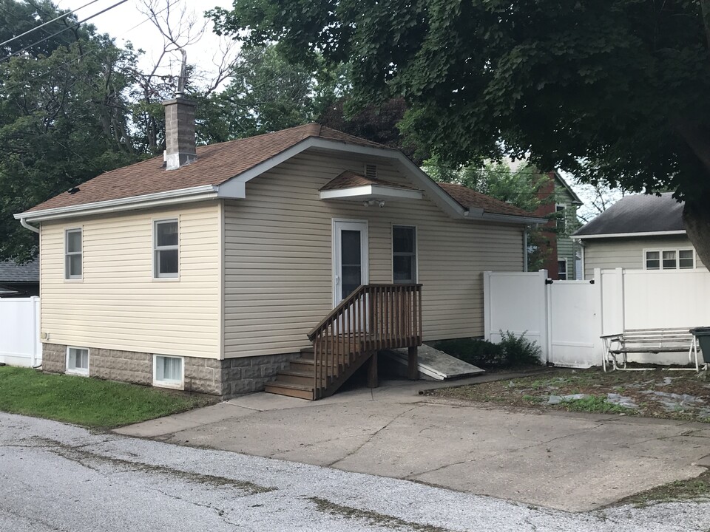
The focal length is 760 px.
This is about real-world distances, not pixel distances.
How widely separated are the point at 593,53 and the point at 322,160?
5.73 metres

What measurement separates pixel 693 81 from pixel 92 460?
9.14 m

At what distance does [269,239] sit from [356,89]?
9.61 feet

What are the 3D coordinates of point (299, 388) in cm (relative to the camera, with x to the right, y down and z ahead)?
(-91, 200, 1234)

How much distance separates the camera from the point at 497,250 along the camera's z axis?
17.7m

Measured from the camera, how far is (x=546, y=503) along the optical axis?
6.32 m

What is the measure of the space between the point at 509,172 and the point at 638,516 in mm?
21966

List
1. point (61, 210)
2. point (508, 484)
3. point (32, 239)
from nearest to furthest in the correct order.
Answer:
1. point (508, 484)
2. point (61, 210)
3. point (32, 239)

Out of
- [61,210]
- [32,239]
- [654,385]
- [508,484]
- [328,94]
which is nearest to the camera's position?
[508,484]

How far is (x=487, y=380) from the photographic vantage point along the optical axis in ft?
44.5

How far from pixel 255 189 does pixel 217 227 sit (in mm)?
979

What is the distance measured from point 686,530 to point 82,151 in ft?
76.5

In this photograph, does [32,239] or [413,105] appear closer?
[413,105]

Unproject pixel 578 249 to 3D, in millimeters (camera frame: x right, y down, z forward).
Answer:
(10681, -794, 36094)

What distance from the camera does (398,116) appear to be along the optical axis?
31781 mm

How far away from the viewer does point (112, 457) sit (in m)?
8.83

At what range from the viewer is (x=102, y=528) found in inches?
230

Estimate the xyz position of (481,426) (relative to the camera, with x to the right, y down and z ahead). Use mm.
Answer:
(1615, 2048, 9625)

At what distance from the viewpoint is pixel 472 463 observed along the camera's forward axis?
785 cm

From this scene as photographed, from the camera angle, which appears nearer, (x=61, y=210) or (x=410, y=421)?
(x=410, y=421)

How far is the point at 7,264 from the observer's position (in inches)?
1177

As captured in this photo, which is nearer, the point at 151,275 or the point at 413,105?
the point at 413,105

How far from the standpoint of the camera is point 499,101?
10.4 m
